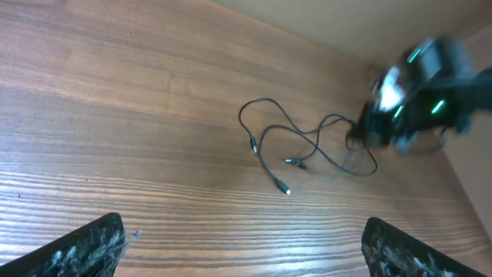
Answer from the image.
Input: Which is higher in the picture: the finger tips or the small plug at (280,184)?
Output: the small plug at (280,184)
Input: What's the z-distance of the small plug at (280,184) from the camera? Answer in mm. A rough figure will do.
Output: 474
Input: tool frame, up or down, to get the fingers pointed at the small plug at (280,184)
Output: down
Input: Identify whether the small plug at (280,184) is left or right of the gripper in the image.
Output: right
